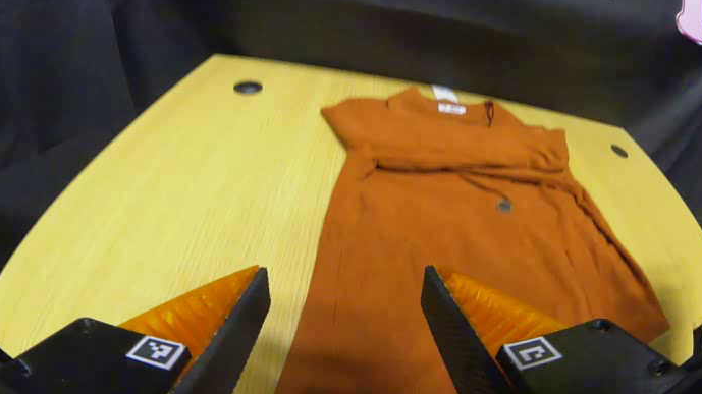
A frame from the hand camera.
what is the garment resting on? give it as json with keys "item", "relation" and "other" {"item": "garment", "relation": "on", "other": "table"}
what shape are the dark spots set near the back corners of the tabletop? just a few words round, like ovals from here
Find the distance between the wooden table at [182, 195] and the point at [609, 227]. Approx. 0.559 metres.
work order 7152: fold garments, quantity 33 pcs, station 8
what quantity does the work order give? the work order gives a quantity of 33 pcs.
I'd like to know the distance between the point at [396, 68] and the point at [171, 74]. Approx. 0.509 metres.
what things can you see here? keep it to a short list orange-brown garment, light wooden table, dark cloth backdrop, gripper fingers
